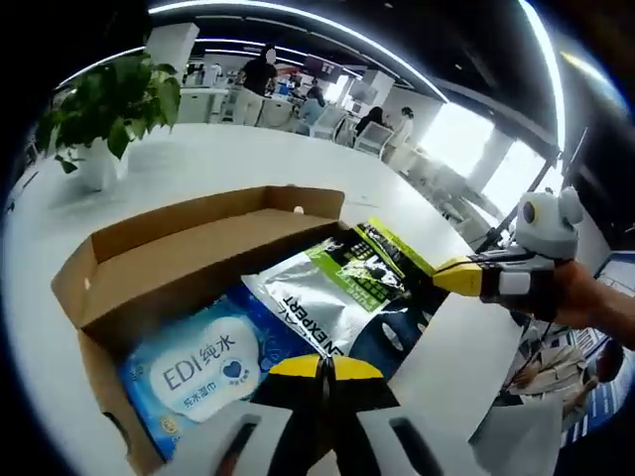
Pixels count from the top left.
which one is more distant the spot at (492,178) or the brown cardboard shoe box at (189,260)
Of the spot at (492,178) and the brown cardboard shoe box at (189,260), the one with the larger depth is the spot at (492,178).

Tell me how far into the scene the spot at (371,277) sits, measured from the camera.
The z-distance from the camera to the spot at (371,277) is 165 mm.

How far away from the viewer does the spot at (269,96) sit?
From where the picture was taken, the spot at (269,96) is about 2034 mm away.

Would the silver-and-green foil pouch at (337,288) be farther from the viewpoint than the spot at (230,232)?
No.

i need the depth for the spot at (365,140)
The distance between the lens and the spot at (365,140) is 2494 mm.

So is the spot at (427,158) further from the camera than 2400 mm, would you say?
Yes.

